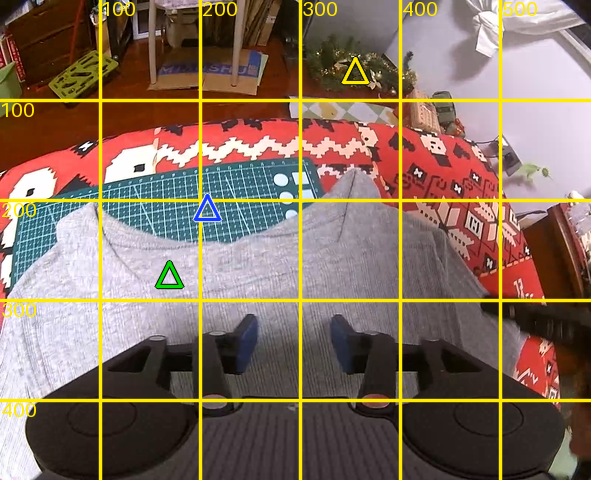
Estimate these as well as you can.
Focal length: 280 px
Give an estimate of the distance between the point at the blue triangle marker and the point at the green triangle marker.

0.067 m

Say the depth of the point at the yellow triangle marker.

1.137 m

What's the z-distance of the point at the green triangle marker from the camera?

0.177 m

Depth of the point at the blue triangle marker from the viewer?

0.215 m

